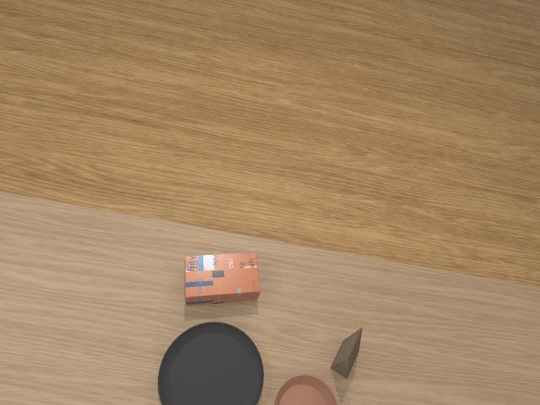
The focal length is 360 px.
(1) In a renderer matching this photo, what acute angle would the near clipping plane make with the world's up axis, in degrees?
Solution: 55
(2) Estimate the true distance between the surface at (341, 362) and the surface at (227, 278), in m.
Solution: 0.199
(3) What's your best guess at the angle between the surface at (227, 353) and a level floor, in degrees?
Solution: 0
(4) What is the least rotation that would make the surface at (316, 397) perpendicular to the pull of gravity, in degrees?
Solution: 1
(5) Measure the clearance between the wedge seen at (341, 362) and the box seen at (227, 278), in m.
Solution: 0.144
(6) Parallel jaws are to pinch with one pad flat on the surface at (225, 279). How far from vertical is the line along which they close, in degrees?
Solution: 0
